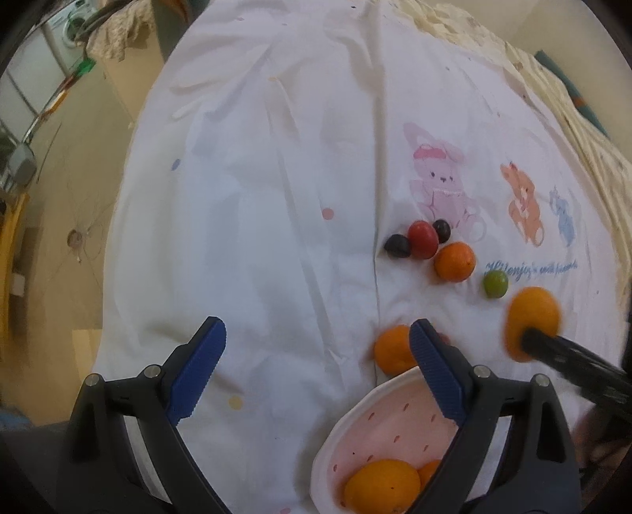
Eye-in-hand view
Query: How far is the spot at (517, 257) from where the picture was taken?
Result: 24.4 centimeters, roughly.
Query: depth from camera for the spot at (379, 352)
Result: 18.1 centimeters, roughly.
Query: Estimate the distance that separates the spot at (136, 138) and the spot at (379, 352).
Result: Roughly 31.9 centimeters.
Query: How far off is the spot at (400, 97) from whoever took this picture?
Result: Approximately 27.6 centimeters.
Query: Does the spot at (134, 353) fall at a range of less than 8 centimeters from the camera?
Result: No.
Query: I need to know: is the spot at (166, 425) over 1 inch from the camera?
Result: Yes.
